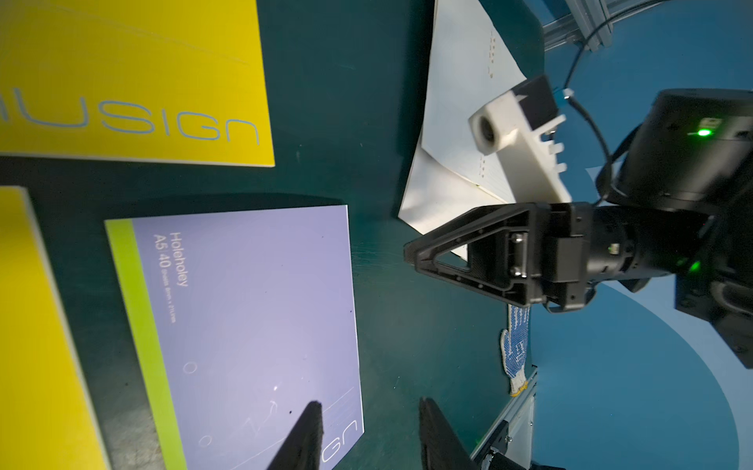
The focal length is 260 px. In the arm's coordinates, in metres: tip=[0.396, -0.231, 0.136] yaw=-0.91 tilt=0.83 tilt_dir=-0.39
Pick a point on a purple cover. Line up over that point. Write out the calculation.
Purple cover: at (252, 318)
Where the gripper would land: (255, 317)
Gap right in the picture ≈ -0.001 m
Gap up in the picture ≈ 0.000 m
Picture right, in the arm's axes = (cos(yaw), sin(yaw)) = (cos(-0.91), sin(-0.91)) = (0.614, -0.790)
Picture up, in the arm's axes = (-sin(yaw), cos(yaw)) = (0.790, 0.614)
Move = gap right × picture right + gap up × picture up = -0.001 × (0.614, -0.790) + 0.000 × (0.790, 0.614) = (-0.001, 0.001) m
Target = tip + move = (0.396, -0.231) + (-0.001, 0.001) = (0.395, -0.230) m
Distance to move = √((-0.001)² + 0.001²) = 0.001 m
Lined up before moving (within 0.02 m)? 0.001 < 0.02, so yes
